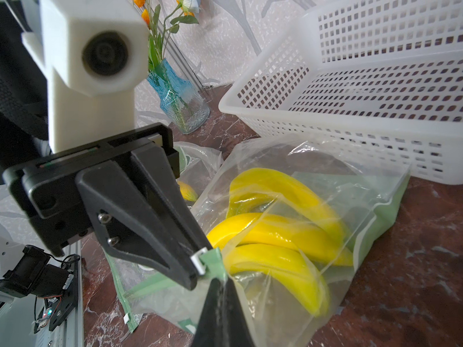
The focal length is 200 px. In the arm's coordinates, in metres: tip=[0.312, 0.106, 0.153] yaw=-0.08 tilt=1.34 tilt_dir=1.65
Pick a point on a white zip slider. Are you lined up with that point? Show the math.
White zip slider: at (198, 261)
Where the gripper would land, going straight down: (309, 342)
Offset right in the image ~ -0.006 m
Offset up in the image ~ 0.010 m
Image right, in the arm's axes = (cos(yaw), sin(yaw)) = (cos(-0.08), sin(-0.08)) = (0.997, -0.080)
Image up, in the arm's axes = (-sin(yaw), cos(yaw)) = (0.080, 0.997)
Move = offset right * image right + offset up * image up = -0.006 * (0.997, -0.080) + 0.010 * (0.080, 0.997) = (-0.005, 0.010) m
Target = tip + move = (0.312, 0.106) + (-0.005, 0.010) = (0.307, 0.116) m
Distance to move = sqrt((-0.005)**2 + 0.010**2) = 0.011 m
Lined up (within 0.02 m)? 0.011 < 0.02, so yes
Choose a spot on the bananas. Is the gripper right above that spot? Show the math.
Bananas: at (274, 234)
Where the gripper would land, going straight down: (309, 342)
Offset right in the image ~ 0.008 m (as if seen from straight overhead; perspective puts the point's pixel left of the landing spot)
Offset up in the image ~ 0.065 m
Image right, in the arm's axes = (cos(yaw), sin(yaw)) = (cos(-0.08), sin(-0.08)) = (0.997, -0.080)
Image up, in the arm's axes = (-sin(yaw), cos(yaw)) = (0.080, 0.997)
Move = offset right * image right + offset up * image up = 0.008 * (0.997, -0.080) + 0.065 * (0.080, 0.997) = (0.013, 0.064) m
Target = tip + move = (0.312, 0.106) + (0.013, 0.064) = (0.325, 0.170) m
Distance to move = sqrt(0.013**2 + 0.064**2) = 0.065 m
Lined up (within 0.02 m)? 0.065 >= 0.02, so no
